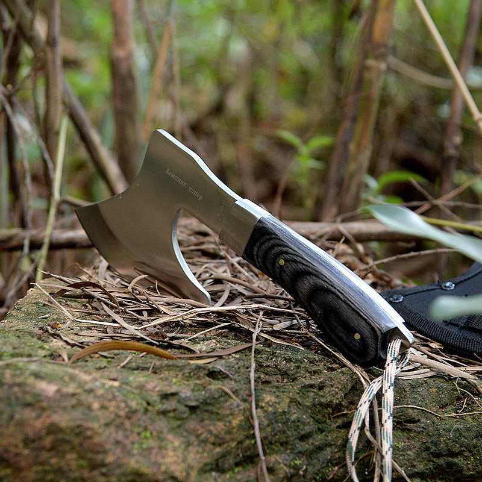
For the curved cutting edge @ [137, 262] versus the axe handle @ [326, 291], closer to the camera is the axe handle.
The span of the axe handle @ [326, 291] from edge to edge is 3.9 cm.
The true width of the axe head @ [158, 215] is 10.3 cm.
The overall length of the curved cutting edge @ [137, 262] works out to 12.3 cm.
